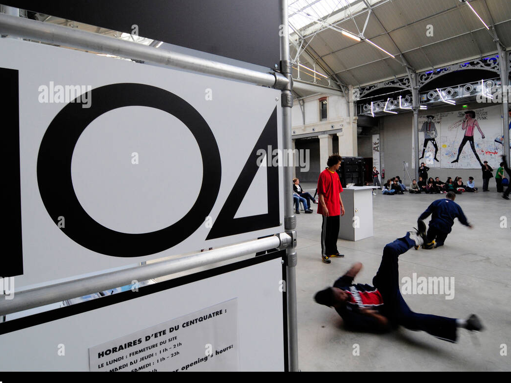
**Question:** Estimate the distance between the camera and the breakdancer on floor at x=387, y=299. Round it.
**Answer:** 3.4 metres.

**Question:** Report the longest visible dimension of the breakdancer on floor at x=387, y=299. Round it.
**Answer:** 1.6 metres.

